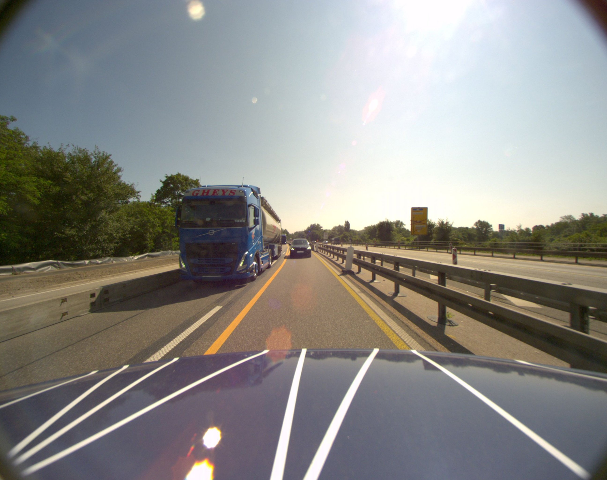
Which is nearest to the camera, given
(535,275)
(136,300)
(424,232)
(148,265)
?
(136,300)

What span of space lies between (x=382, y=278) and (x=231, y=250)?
6.43 meters

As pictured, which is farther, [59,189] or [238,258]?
[59,189]

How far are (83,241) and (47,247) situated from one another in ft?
6.03

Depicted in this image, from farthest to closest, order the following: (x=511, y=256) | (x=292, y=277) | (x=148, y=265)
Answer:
(x=511, y=256), (x=148, y=265), (x=292, y=277)

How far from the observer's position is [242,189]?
326 inches

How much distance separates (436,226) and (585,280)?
28600 mm

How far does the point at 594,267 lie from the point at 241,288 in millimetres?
19350

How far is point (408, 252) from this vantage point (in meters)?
25.6

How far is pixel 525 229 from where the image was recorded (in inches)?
904

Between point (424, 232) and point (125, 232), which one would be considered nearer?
point (125, 232)

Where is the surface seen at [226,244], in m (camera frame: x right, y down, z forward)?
(-2.59, 0.06, 7.10)

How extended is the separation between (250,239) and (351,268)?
6.29 meters

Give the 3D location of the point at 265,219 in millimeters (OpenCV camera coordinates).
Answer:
(-2012, -1144, 10887)

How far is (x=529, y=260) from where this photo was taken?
16.1 metres

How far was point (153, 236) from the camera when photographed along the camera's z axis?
22.6 metres

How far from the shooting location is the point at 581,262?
14.0 meters

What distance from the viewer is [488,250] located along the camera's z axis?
20.2 m

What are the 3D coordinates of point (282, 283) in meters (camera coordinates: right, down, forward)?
(-0.86, 1.61, 8.24)

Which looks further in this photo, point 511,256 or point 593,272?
point 511,256

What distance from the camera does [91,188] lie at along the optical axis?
14673 mm

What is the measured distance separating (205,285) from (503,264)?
1800cm

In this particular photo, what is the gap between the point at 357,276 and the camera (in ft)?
30.4
